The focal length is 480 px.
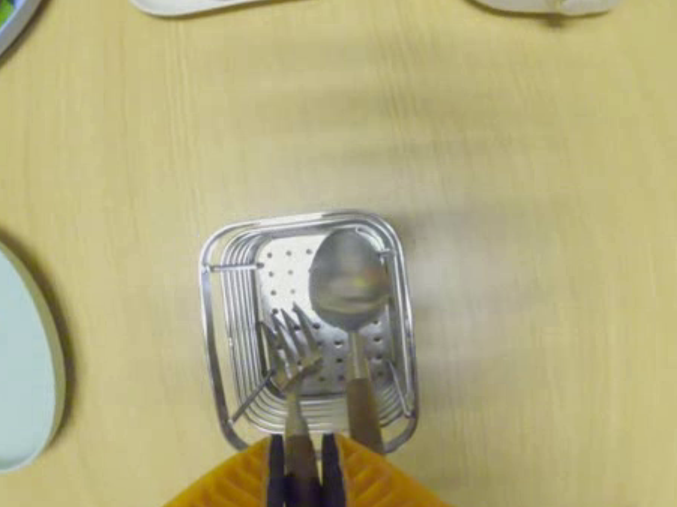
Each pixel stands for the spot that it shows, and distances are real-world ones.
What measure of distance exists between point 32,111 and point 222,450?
293 millimetres

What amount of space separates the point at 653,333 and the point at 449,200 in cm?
17.1

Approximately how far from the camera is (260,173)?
0.271m

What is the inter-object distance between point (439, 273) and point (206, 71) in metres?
0.199

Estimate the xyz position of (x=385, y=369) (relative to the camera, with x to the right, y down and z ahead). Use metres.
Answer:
(0.026, 0.074, 0.261)

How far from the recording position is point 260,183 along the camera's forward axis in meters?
0.271

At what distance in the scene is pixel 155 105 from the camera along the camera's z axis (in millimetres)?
274

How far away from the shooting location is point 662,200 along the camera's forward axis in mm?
265

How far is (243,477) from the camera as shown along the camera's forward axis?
4.34 inches

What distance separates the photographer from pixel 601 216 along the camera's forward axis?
0.870ft

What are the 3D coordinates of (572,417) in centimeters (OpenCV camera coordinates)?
(14.7, 11.8, 26.0)

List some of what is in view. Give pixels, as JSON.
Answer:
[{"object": "fork", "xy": [291, 390]}]

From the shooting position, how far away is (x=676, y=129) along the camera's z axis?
268 mm

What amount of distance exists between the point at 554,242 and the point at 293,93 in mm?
184

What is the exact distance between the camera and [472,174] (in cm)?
26.8
